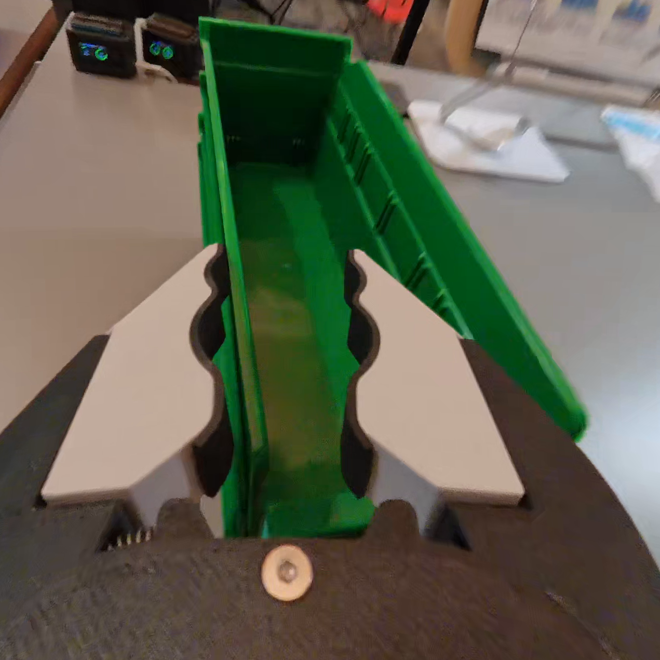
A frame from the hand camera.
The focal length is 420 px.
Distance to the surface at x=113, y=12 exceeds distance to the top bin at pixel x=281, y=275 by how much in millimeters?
189
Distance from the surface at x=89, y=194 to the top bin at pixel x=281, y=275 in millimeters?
250
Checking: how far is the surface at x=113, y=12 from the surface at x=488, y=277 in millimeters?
590
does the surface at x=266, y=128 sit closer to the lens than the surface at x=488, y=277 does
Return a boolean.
false
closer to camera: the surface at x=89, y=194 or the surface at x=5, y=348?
surface at x=5, y=348
